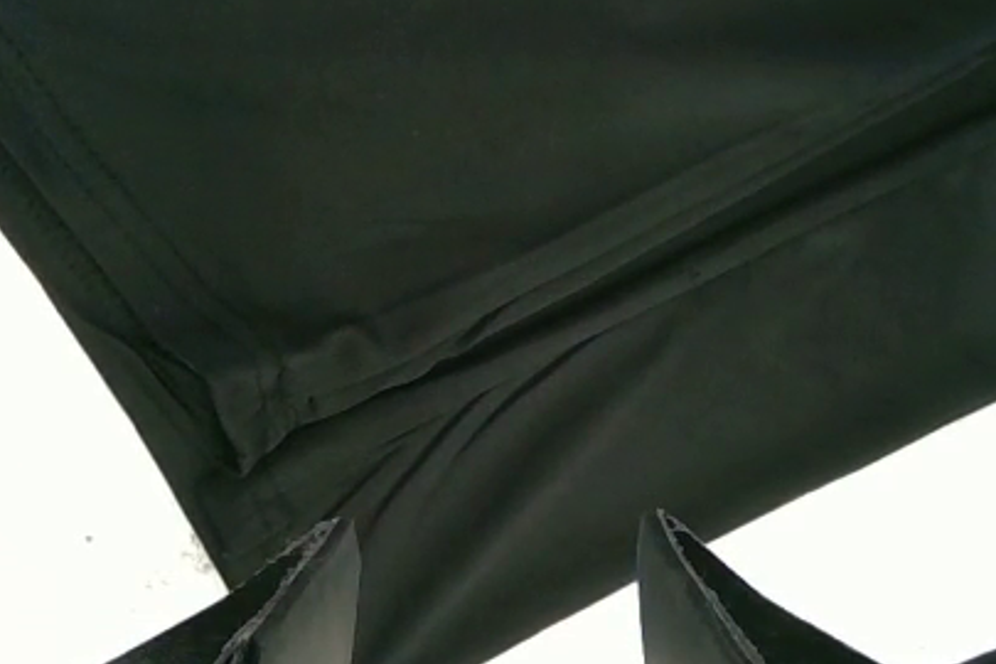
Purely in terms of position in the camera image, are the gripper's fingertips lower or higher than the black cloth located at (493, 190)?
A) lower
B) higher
A) lower

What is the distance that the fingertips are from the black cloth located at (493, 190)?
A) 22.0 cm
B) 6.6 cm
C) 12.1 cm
C) 12.1 cm

